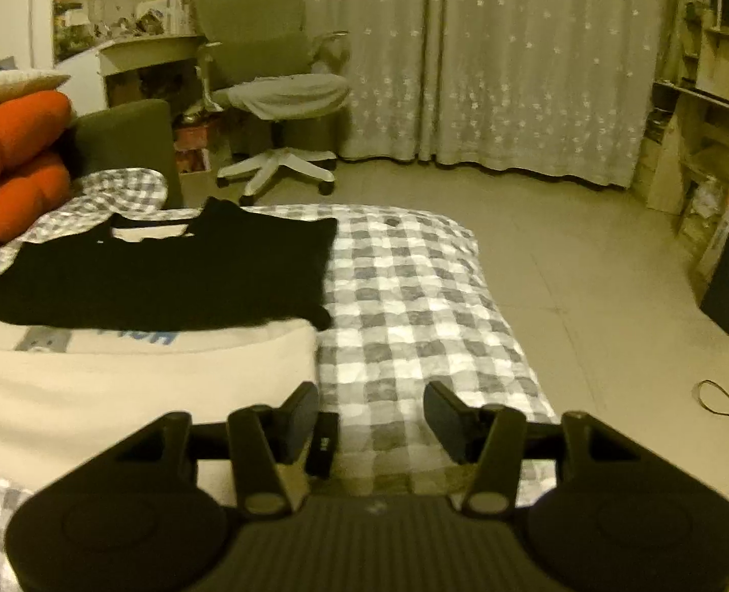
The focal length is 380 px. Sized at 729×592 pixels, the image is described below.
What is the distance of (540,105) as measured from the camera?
5.074ft

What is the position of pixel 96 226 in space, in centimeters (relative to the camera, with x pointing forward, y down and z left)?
(38.5, -8.9, 33.8)

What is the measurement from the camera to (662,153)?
143.8 centimetres

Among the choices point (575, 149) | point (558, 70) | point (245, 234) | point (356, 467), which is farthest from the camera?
point (575, 149)

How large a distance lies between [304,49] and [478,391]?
5.804 feet

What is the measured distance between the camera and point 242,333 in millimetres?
251

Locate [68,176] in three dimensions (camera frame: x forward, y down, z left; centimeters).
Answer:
(54.7, -23.7, 58.1)

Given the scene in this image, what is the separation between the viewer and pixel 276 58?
4.660 ft

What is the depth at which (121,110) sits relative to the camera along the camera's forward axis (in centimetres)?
58.0

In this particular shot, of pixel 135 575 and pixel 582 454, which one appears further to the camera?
pixel 582 454

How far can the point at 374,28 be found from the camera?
4.819 feet

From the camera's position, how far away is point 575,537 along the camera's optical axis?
0.041 meters

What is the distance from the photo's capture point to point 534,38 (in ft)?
4.461

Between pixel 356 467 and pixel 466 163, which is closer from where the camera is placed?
pixel 356 467

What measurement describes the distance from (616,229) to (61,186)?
1.905 metres

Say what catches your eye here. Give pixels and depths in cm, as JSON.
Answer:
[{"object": "white shirt", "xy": [129, 395], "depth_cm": 20.6}, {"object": "office chair", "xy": [275, 86], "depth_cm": 121.0}]

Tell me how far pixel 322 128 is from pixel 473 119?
746 millimetres

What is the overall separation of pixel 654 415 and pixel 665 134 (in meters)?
1.629
